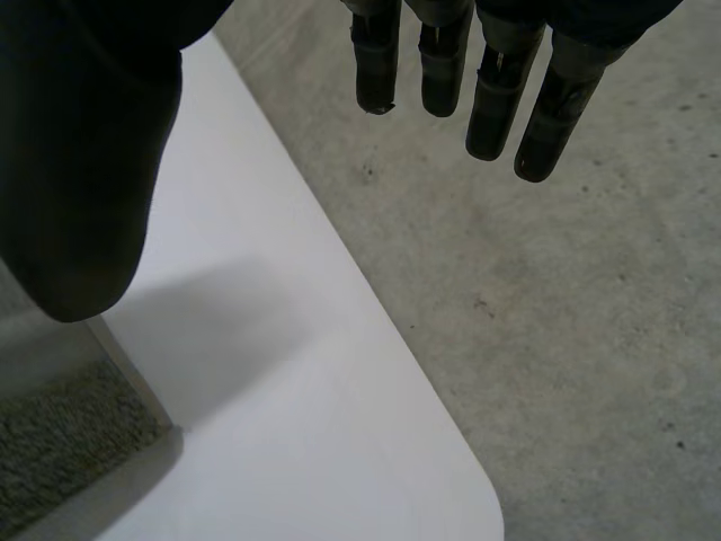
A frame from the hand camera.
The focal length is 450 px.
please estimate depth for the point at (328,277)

48.8 centimetres.

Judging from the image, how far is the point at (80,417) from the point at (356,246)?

I'd say 38.4 centimetres.

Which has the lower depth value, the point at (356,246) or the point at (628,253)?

Should be the point at (628,253).

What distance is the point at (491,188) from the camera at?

Its depth is about 48.6 centimetres.

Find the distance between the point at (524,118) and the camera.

About 46.0 centimetres from the camera.

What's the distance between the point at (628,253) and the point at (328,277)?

31.1 centimetres

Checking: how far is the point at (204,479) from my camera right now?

Somewhere near 24.8 centimetres.

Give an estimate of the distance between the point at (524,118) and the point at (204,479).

It's about 43.3 centimetres.

